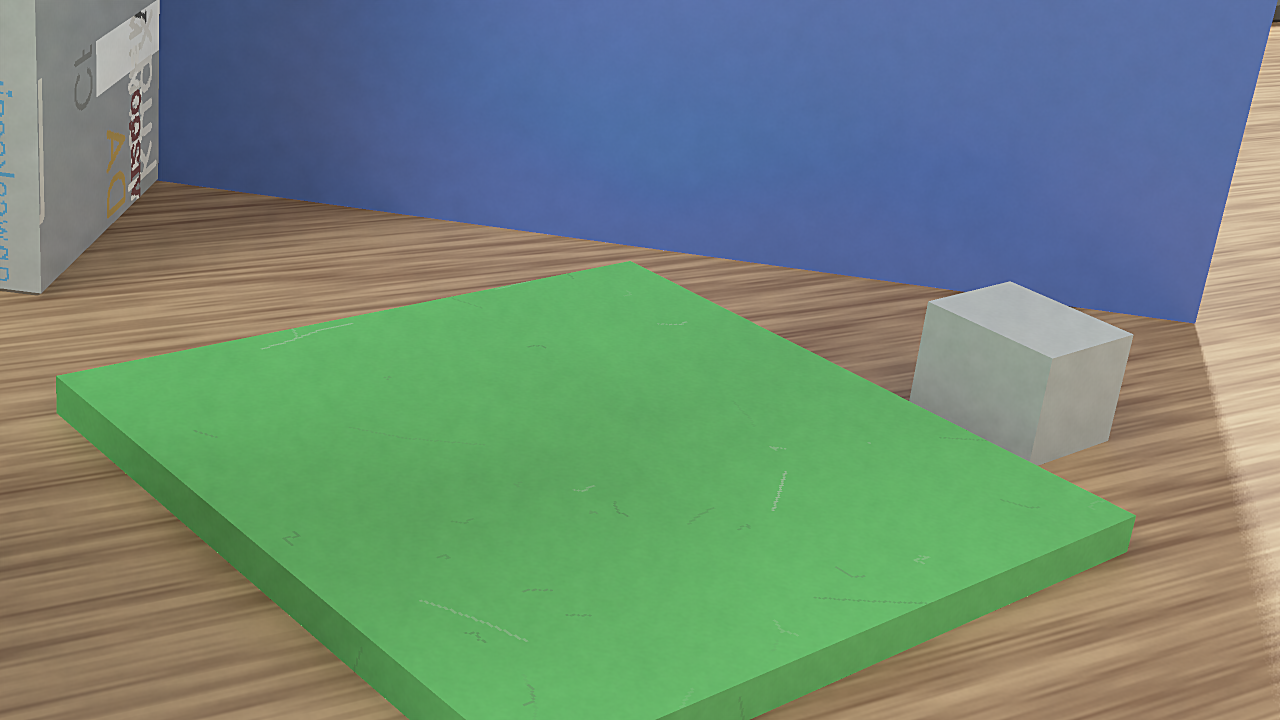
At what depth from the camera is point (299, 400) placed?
24.6 cm

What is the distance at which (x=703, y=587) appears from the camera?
8.35 inches

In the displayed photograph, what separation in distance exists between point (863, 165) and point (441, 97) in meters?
0.08

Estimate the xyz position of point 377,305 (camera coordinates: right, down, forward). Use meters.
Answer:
(-0.043, -0.009, 0.295)

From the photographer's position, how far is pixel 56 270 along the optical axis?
0.29m

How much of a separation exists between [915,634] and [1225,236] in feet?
0.66

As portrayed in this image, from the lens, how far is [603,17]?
0.32 metres

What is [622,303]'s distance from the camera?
293 millimetres

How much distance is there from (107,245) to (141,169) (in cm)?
2.5

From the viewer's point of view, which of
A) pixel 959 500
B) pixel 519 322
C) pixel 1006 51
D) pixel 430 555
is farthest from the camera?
pixel 1006 51

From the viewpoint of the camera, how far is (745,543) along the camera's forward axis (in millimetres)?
223

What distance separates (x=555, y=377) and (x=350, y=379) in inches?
1.18

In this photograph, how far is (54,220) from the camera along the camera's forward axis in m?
0.28

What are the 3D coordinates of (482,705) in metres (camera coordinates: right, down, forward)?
(-0.016, 0.036, 0.185)

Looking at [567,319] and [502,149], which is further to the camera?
[502,149]

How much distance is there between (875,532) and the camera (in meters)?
0.23

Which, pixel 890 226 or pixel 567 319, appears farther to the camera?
pixel 890 226
